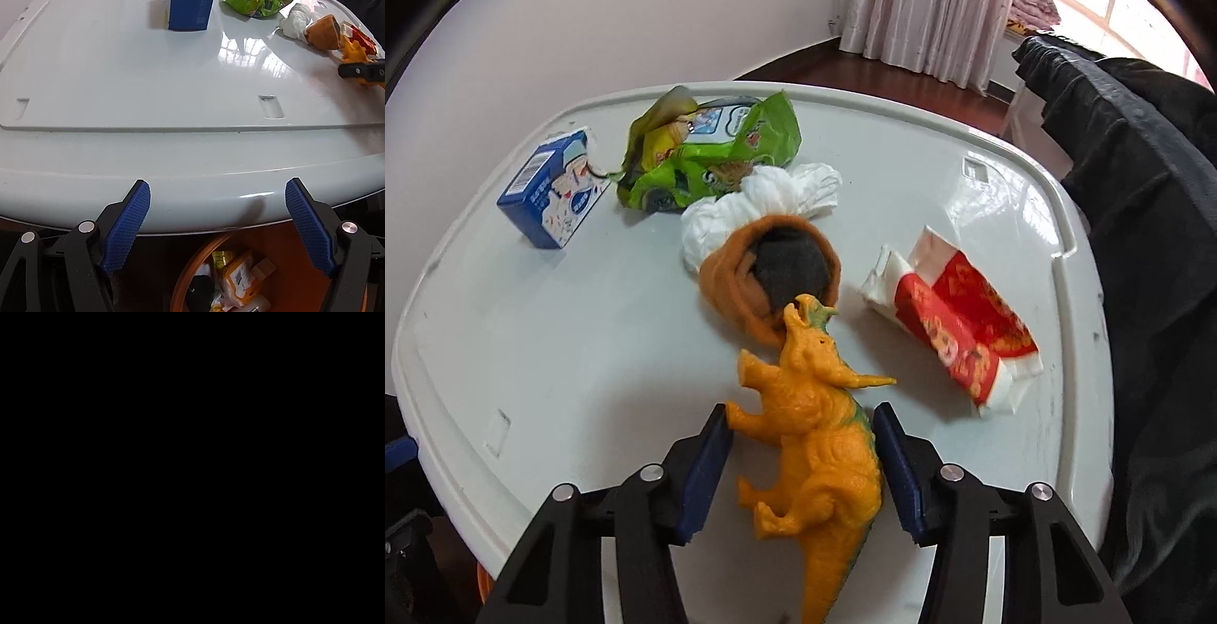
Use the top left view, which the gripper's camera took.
> Depth reading at the white table at column 108, row 66 in centimeters?
18.2 centimeters.
> Estimate the distance between the camera and the crumpled white tissue at column 295, row 19. Use centimeters.
22.9 centimeters.
> Find the depth of the orange-and-grey rolled sock at column 324, row 32. Use centimeters.
21.7 centimeters.
> How far is point column 233, row 179 from where the picture was taken in centimeters?
14.2 centimeters.
